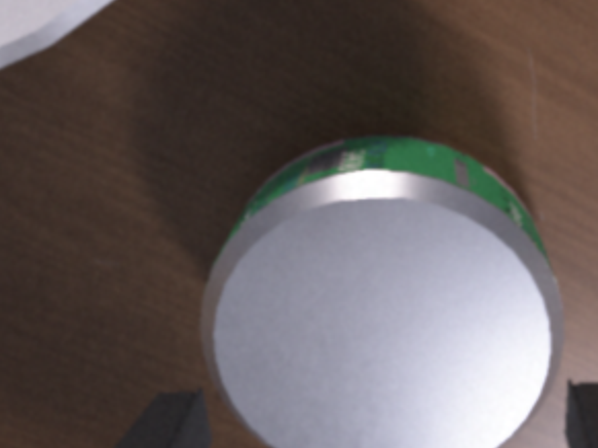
- Does the can at (383, 313) lie beyond 40 cm of the camera? Write 1 for yes and 0 for no.
- 0
- So how far away from us is the surface at (105, 11) in this picture? A rough figure will do. Tell me briefly.
- 19 cm from the camera.
- Please estimate how far the surface at (395, 389) lies from the can at (383, 313). A rough figure will do. Answer in a sentence.
- My estimate is 2 cm.
- Distance of the surface at (389, 403) relative to the surface at (268, 235)? A rough figure will do. Tell me briefly.
- Best guess: 5 cm.
- How much distance separates the camera from the surface at (389, 403)? A rough figure will do. Tell me briefly.
- Depth: 18 cm.
- Estimate the camera's range to the surface at (395, 389). A rough figure will do. Tell me briefly.
- Roughly 18 cm from the viewpoint.
